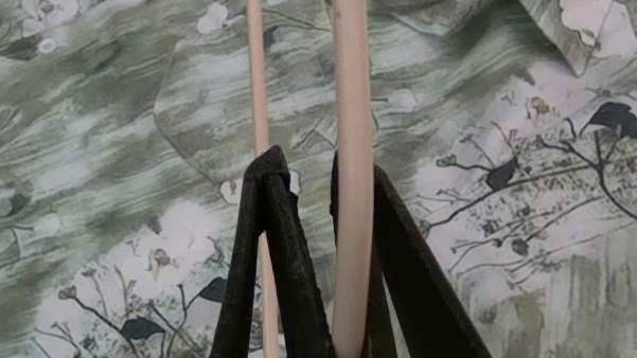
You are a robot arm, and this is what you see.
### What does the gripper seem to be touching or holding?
Long, pale pinkish strands, it seems

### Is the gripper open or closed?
Partly open

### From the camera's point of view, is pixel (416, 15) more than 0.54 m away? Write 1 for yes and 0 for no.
0

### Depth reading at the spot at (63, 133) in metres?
About 0.401 m.

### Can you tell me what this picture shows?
Two black gripper fingers and two long, pale pinkish strands are seen against a grey-green and white surface with a floral and branch pattern.

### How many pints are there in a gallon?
Eight pints

